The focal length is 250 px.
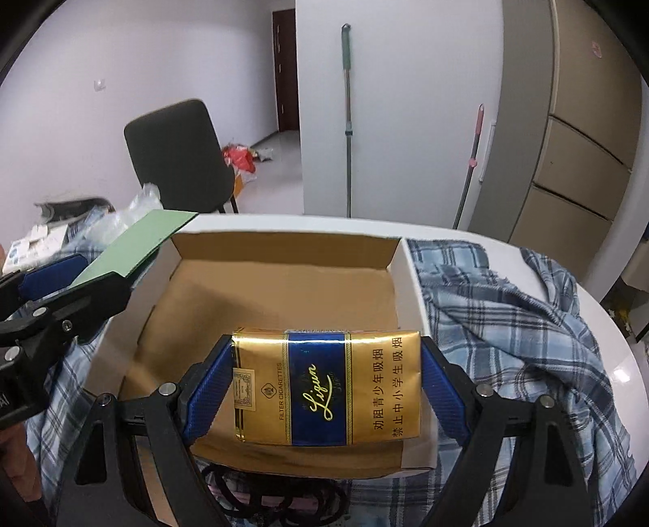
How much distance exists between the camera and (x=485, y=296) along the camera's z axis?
0.194 m

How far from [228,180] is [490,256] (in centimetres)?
110.1

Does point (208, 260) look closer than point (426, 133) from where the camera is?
Yes

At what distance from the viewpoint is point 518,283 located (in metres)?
0.239

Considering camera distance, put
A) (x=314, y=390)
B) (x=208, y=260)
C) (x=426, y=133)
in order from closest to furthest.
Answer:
(x=314, y=390) → (x=208, y=260) → (x=426, y=133)

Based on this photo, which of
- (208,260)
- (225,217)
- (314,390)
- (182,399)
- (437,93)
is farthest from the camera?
(437,93)

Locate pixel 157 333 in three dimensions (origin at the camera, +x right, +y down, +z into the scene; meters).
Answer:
(-0.152, 0.057, 0.187)

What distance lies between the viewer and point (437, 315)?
20.5 cm

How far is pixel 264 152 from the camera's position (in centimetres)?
270.3

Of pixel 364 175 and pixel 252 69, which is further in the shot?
pixel 252 69

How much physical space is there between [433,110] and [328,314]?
113.6cm

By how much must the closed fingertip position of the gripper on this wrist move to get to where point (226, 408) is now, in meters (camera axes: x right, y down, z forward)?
(-0.070, 0.061, 0.019)

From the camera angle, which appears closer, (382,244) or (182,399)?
(182,399)

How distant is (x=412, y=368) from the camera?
0.320 feet

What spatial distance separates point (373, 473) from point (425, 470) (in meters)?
0.028

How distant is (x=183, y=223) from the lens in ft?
0.384

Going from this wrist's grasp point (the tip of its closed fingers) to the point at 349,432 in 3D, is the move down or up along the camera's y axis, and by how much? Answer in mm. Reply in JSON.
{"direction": "down", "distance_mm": 34}

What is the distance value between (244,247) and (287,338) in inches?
6.03

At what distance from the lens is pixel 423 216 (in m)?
1.268

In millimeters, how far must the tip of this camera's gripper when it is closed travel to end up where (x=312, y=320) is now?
74

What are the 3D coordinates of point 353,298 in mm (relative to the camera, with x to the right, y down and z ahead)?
(26, 24, 218)

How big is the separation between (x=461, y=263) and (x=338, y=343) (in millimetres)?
222

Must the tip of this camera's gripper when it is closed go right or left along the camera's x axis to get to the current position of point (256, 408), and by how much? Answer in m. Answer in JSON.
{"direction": "left", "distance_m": 0.031}

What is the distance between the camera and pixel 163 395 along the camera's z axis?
0.064m

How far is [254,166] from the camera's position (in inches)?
99.40

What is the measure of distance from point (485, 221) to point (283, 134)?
3393 millimetres

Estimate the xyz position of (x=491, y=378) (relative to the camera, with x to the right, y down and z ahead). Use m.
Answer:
(0.136, 0.087, 0.154)
